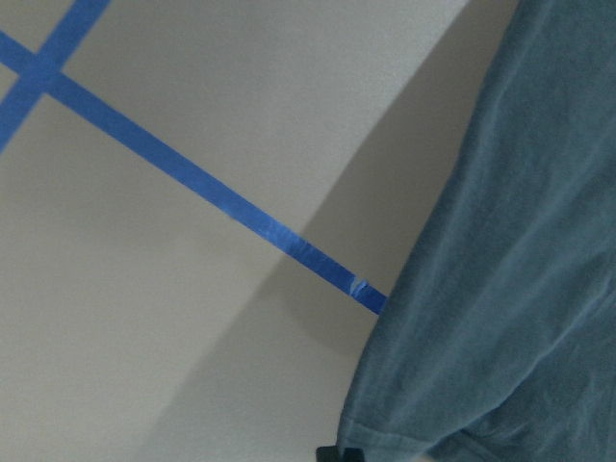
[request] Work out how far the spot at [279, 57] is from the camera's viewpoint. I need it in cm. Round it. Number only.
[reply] 20
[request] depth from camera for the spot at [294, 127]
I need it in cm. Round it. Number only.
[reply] 20
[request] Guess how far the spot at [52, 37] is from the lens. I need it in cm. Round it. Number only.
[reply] 17
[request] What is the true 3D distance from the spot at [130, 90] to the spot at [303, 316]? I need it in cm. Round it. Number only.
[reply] 13
